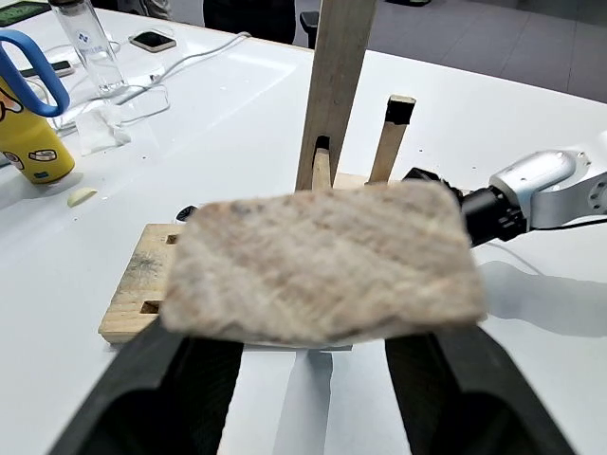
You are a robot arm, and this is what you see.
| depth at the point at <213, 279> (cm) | 6 |
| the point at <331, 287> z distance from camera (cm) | 6 |
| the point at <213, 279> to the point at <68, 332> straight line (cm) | 33 |
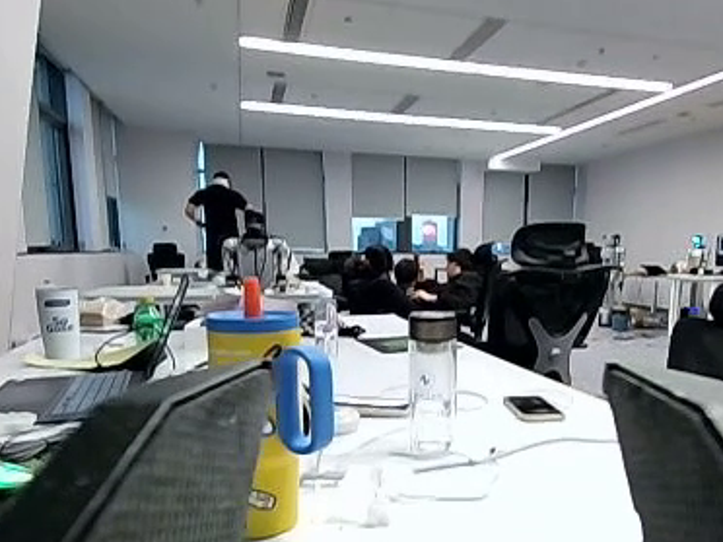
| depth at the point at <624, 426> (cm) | 8 |
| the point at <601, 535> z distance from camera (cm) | 51 |
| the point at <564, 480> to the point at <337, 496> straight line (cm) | 26 |
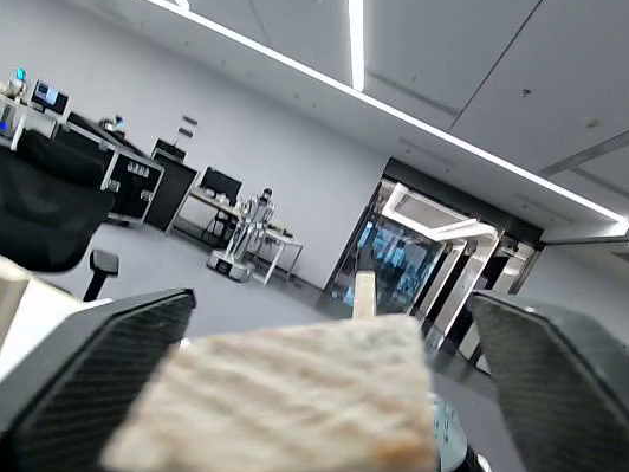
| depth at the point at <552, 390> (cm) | 6 |
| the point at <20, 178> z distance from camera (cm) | 151 |
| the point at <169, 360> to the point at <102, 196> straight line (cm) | 188 |
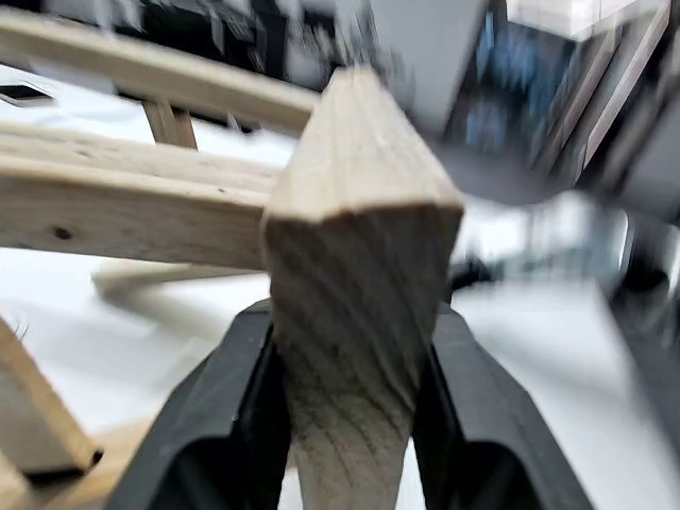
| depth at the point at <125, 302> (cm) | 30 |
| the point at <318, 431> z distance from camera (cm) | 7 |
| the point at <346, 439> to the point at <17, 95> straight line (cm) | 98 |
